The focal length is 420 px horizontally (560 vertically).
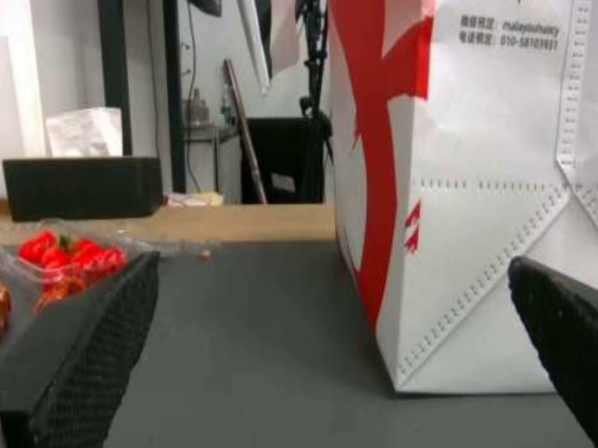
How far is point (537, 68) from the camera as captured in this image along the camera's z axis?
0.723ft

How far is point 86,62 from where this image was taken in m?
0.934

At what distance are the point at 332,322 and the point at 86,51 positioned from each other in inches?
33.47

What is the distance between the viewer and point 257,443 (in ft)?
0.718

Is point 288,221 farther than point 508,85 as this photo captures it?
Yes

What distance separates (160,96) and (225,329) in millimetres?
1044

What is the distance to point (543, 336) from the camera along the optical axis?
0.108 metres

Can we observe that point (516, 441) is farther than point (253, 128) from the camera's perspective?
No

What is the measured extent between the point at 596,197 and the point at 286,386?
196mm

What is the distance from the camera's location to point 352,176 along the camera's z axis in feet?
1.106

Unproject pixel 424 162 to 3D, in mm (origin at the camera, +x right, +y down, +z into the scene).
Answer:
(67, -25, 225)

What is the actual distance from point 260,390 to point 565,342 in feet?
0.640

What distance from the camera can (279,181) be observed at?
268.6 centimetres

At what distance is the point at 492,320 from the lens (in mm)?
236

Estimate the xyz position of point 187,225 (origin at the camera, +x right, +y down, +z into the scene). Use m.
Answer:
(-0.180, 0.002, 0.671)

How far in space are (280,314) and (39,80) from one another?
26.37 inches

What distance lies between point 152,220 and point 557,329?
67.0cm

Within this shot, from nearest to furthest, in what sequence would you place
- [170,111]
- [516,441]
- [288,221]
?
1. [516,441]
2. [288,221]
3. [170,111]

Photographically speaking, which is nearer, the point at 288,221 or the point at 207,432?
the point at 207,432

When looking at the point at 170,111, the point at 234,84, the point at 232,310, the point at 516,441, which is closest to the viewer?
the point at 516,441

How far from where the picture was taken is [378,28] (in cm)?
26.6

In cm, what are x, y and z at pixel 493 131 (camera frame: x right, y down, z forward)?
(10.3, -3.7, 22.4)

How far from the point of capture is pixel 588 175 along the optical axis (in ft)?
0.743
